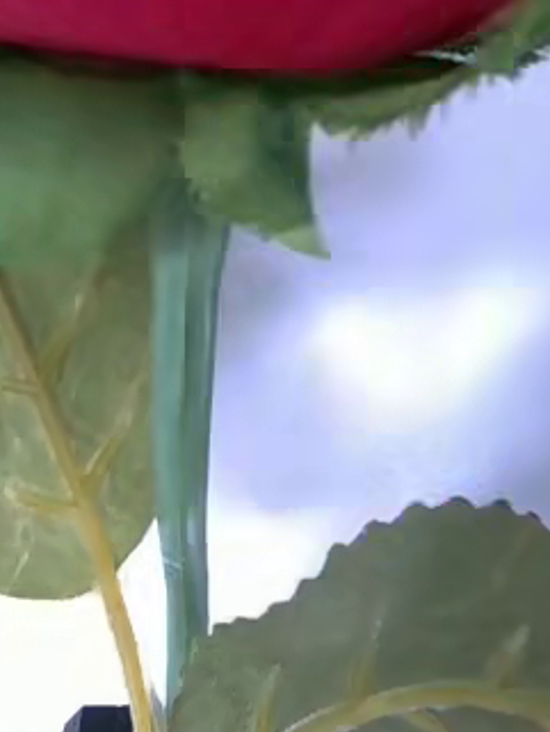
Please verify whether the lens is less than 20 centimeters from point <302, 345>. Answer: yes
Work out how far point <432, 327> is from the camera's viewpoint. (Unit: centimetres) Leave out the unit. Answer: 13.0
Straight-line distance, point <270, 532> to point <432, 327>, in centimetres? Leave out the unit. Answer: 3.8
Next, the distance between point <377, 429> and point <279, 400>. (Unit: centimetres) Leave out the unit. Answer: 1.5
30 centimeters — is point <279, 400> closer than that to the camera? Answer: yes
